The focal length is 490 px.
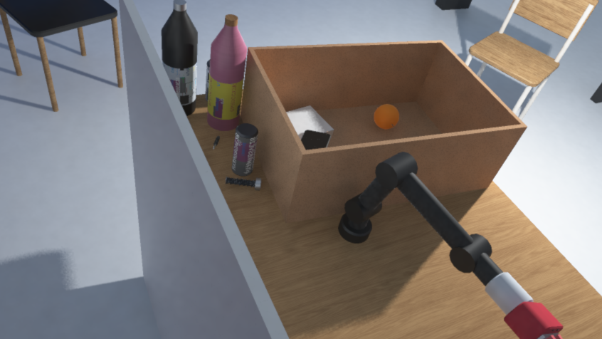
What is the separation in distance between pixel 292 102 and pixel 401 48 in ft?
1.14

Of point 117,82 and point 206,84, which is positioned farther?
point 117,82

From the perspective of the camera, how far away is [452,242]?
0.95 meters

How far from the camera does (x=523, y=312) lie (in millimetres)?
825

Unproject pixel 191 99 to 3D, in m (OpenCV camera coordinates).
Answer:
(-0.295, -0.189, 1.311)

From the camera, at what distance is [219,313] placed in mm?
807

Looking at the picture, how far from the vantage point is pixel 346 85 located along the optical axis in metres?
1.43

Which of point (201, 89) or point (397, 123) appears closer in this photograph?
point (397, 123)

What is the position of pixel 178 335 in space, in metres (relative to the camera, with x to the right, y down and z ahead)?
(-0.338, 0.457, 1.331)

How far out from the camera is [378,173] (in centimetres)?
96.1

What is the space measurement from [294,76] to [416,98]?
460mm

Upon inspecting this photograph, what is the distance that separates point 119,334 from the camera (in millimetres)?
1758

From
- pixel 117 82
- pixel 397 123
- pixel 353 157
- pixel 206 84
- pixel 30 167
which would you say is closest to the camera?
pixel 353 157

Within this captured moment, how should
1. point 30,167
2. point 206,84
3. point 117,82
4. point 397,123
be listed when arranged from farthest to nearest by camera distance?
point 117,82 > point 30,167 > point 397,123 > point 206,84

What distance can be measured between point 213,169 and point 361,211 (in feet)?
1.30

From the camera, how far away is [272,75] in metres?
1.31

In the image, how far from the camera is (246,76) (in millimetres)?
1273

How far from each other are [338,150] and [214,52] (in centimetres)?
40.6

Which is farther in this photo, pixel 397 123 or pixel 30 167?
pixel 30 167

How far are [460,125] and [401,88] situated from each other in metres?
0.23

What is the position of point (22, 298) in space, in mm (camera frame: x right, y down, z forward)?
(-1031, 475, 1790)

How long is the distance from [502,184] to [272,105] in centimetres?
204.3

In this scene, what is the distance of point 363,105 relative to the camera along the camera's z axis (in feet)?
4.97
